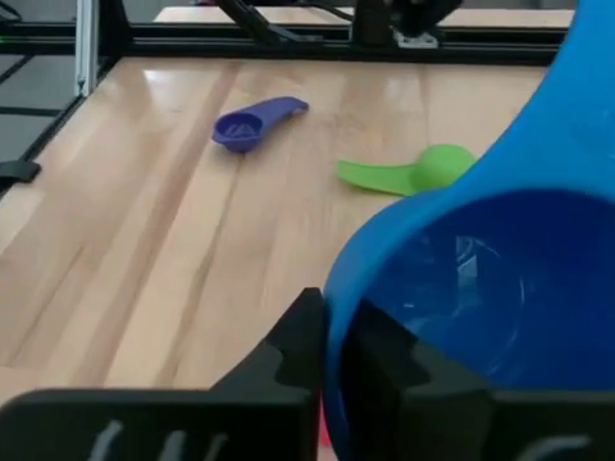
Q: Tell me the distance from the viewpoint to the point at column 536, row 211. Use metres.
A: 0.117 m
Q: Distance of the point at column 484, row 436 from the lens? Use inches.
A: 1.5 in
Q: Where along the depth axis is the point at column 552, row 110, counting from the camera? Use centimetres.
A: 9.0 cm
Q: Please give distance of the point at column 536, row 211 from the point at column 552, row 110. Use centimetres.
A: 3.5 cm
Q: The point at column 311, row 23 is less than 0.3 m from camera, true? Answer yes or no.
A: no
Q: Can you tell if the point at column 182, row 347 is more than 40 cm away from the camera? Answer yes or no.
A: no
